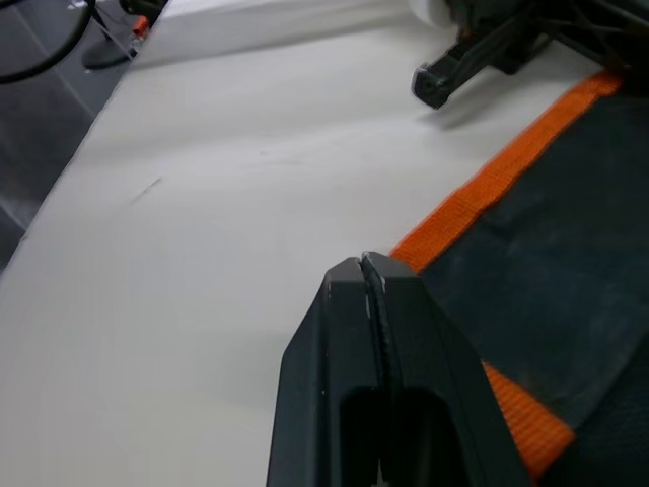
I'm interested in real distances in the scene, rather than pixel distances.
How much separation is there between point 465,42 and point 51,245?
0.512ft

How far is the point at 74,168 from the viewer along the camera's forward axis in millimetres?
162

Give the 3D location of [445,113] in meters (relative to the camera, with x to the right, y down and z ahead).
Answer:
(0.043, -0.045, 0.140)

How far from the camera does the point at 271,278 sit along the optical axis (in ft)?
0.349

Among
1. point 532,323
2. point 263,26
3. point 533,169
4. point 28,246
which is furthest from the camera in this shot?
point 263,26

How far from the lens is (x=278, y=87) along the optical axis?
0.171 m

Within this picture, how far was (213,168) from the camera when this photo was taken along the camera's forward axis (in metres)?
0.144

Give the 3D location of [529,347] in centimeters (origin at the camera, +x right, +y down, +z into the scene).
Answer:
(4.5, 2.4, 8.6)

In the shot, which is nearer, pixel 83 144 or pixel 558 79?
pixel 558 79

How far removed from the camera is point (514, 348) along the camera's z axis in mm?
86

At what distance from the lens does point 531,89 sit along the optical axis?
0.457 feet

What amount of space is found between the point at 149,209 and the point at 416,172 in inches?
3.55

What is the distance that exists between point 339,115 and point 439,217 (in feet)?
0.207

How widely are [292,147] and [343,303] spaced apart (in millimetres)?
87

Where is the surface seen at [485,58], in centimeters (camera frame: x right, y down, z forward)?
(5.6, -6.2, 13.6)

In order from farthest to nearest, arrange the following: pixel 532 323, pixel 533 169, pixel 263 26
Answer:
pixel 263 26
pixel 533 169
pixel 532 323

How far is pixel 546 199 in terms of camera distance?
0.108 metres

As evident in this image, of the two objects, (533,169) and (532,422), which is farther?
(533,169)

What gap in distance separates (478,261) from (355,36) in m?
0.137

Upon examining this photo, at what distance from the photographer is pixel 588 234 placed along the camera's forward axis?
0.325ft

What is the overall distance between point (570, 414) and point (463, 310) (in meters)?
0.029

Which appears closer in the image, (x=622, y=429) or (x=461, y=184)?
(x=622, y=429)

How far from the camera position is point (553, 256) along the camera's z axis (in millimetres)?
98
